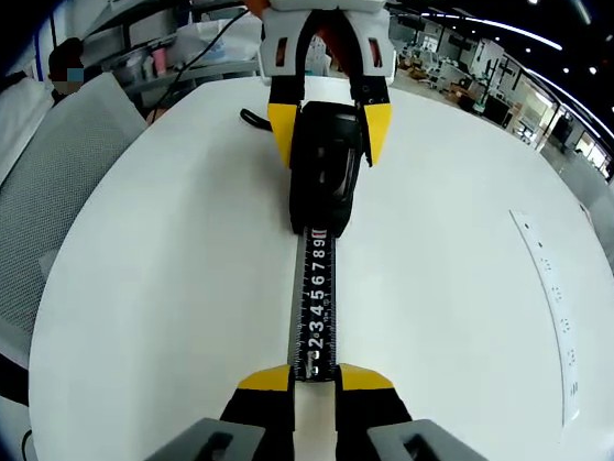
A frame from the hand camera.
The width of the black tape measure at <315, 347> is 2.1 centimeters.
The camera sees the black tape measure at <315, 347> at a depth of 12.0 centimeters.
